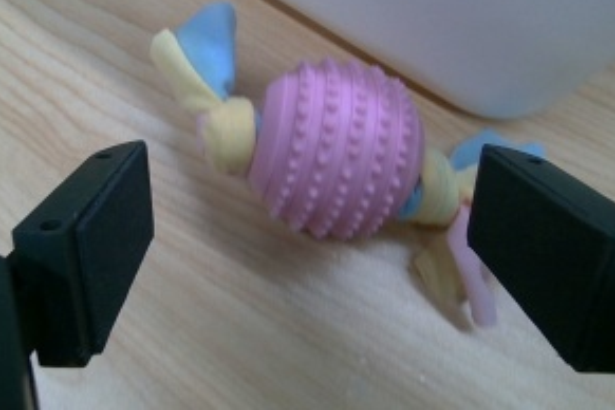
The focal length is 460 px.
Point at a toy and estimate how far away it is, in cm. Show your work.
Location: (330, 153)
Edges: (298, 229), (380, 71)
Apparent size = sqrt((380 - 298)^2 + (229 - 71)^2) = 178 px
True size ≈ 5.2 cm
Depth = focal length * true size / apparent size = 460 * 5.2 / 178 = 13.4 cm
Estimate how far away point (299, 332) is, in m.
0.153
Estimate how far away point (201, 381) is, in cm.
14.5
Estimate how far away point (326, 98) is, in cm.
12.6
